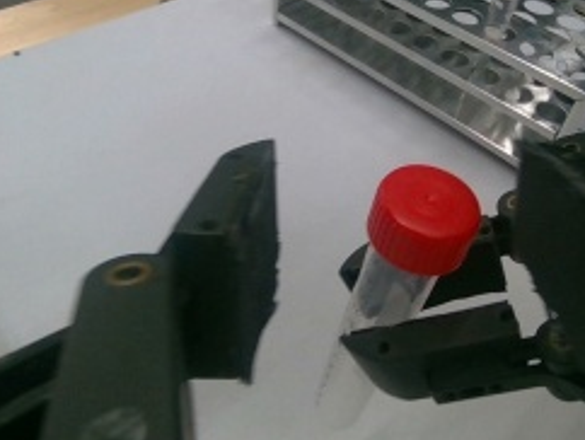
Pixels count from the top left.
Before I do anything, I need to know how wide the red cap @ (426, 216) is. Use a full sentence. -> The width of the red cap @ (426, 216) is 2.1 cm.
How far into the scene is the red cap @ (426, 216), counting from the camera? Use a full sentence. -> In camera coordinates, the red cap @ (426, 216) has a depth of 10.7 cm.
